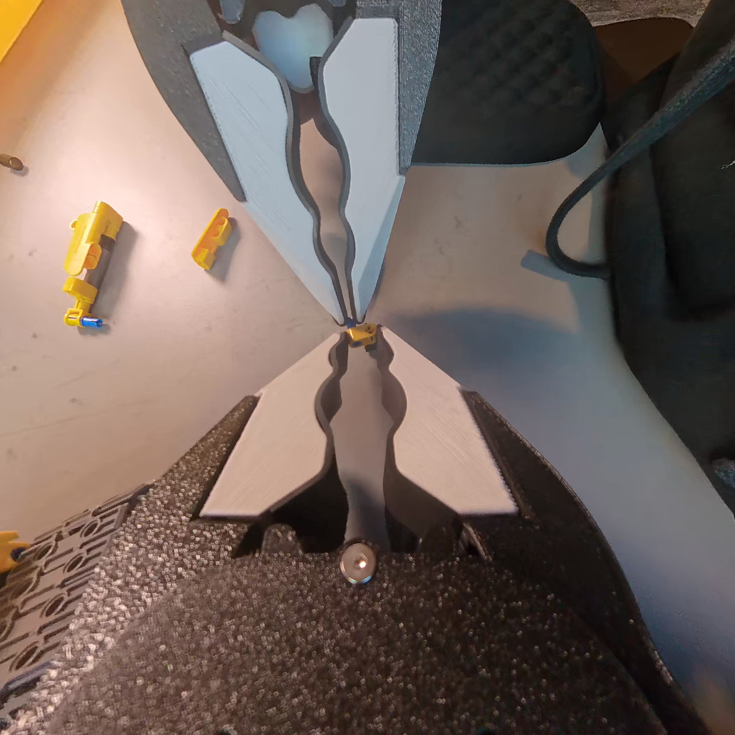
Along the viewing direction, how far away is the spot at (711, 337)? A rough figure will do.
Somewhere near 126 mm.

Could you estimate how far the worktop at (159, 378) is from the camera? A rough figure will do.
Around 166 mm.

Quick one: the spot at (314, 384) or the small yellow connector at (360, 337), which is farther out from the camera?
The small yellow connector at (360, 337) is farther.

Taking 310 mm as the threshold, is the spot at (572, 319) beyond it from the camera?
nope

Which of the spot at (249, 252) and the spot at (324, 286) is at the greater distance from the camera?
The spot at (249, 252) is farther.

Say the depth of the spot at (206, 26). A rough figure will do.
Somewhere near 90 mm.

